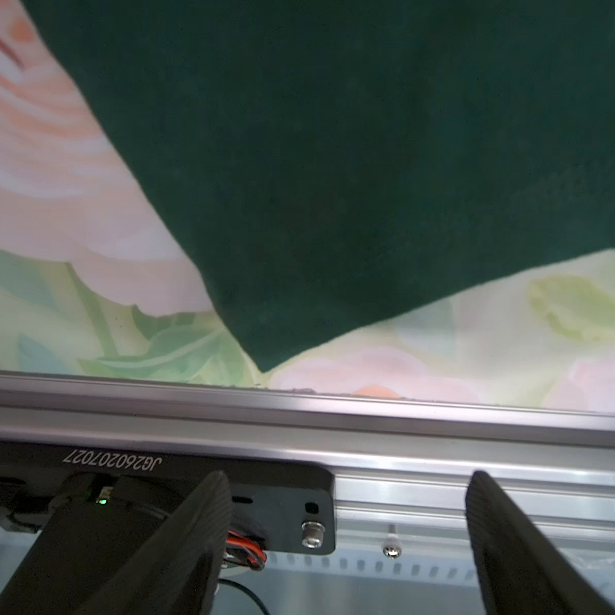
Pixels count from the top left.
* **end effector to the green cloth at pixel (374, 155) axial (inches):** 0.8
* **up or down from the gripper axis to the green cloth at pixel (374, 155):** up
